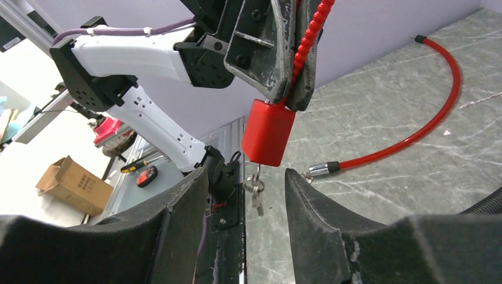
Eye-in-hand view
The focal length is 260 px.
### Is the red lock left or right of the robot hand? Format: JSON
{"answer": "right"}

